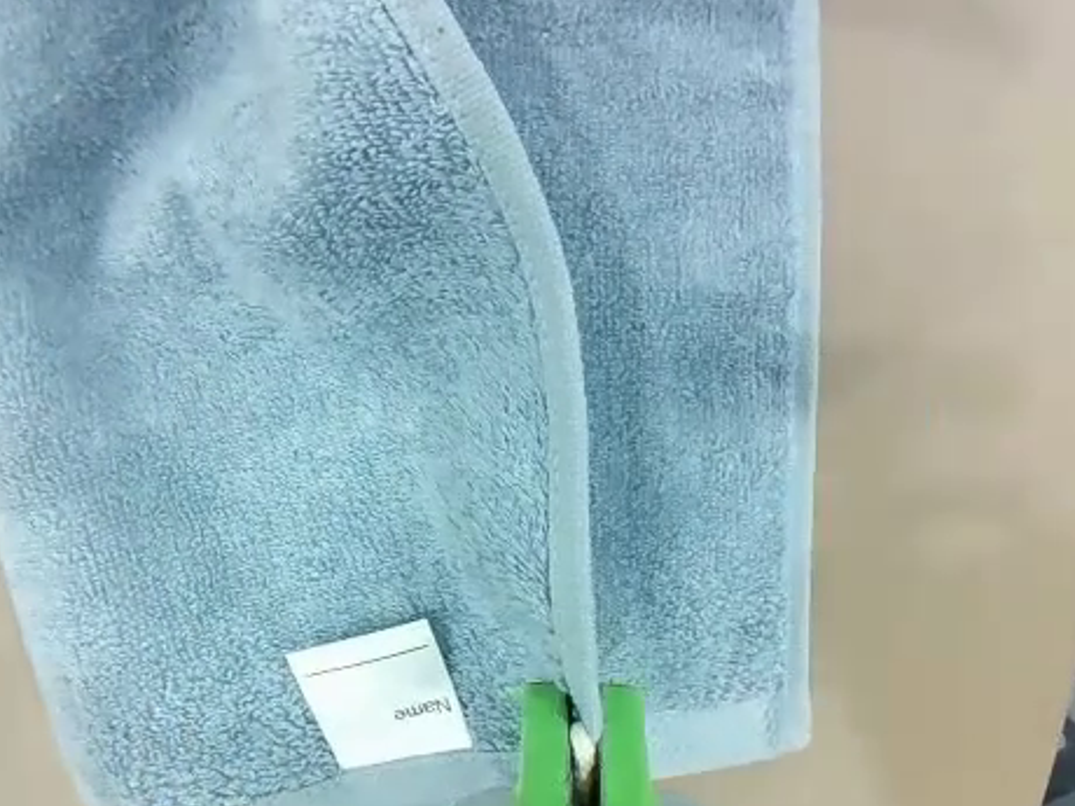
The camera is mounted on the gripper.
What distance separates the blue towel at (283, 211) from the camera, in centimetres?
About 14.9 cm.
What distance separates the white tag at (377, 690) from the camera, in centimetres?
About 17.9 cm.
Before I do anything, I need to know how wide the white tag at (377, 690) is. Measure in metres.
About 0.031 m.
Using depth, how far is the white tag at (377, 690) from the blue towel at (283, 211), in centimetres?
About 10.1 cm.
